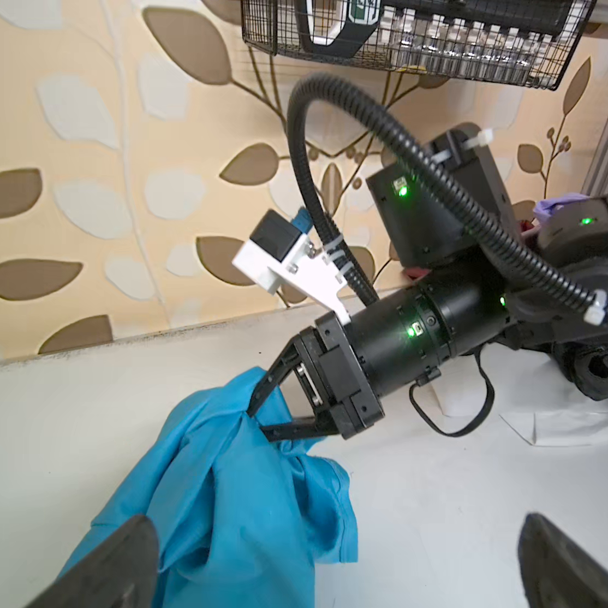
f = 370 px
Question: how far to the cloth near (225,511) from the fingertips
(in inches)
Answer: The fingertips are 5.2 inches from the cloth near (225,511).

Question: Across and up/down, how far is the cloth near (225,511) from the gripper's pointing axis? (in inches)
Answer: To center the cloth near (225,511) on the tool axis, the gripper moves 2.4 inches left and 3.5 inches down.

